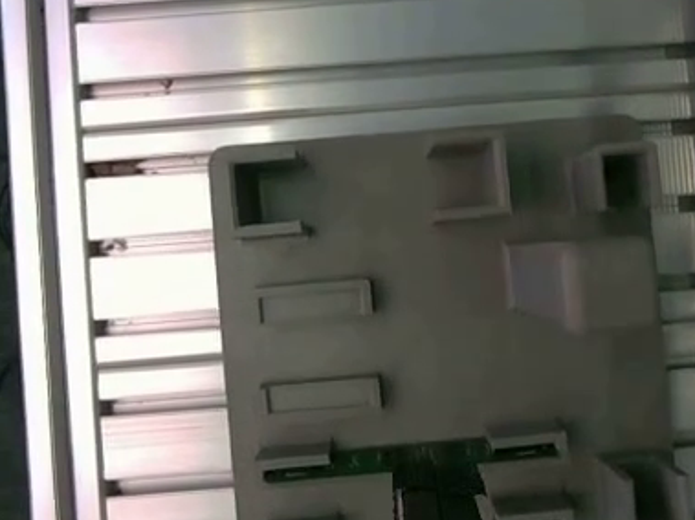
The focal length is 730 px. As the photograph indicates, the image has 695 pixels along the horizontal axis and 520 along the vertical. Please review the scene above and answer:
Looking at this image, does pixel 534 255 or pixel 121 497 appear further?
pixel 121 497

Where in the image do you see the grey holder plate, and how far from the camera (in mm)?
[430,356], 357 mm

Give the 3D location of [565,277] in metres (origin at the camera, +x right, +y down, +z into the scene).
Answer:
(0.068, 0.005, 0.223)

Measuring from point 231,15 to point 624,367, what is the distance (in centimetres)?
26.4

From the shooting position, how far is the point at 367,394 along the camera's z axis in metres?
0.35

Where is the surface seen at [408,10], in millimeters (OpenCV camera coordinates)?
(31, -127, 362)

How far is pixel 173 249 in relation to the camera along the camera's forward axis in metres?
0.37

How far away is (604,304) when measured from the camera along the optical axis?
21.8 cm

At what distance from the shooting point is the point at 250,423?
36.0cm

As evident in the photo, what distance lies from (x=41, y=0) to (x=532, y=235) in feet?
0.91

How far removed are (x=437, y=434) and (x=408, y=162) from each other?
134mm

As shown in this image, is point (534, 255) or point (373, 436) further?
point (373, 436)

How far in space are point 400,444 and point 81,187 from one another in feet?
0.67

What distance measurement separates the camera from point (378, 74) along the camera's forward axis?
36.5 centimetres

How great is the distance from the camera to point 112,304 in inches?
14.57

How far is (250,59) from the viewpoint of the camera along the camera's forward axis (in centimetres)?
36.6

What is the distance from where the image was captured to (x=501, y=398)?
0.36 m
